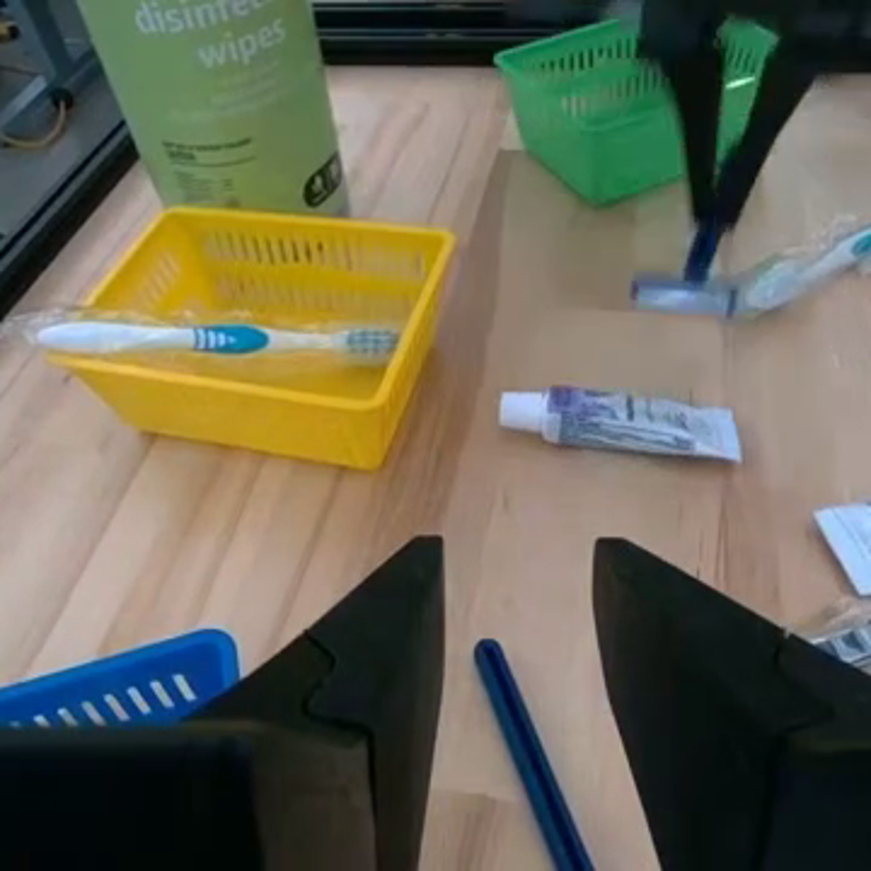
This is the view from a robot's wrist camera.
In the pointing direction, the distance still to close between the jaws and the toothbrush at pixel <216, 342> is 0.240m.
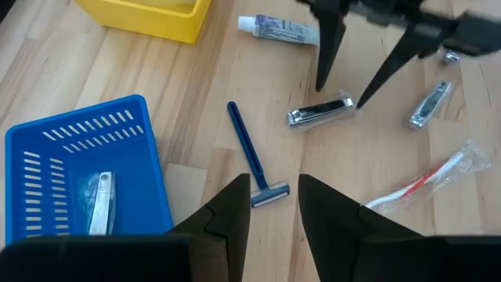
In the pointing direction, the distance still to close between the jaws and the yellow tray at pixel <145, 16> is 0.207m.
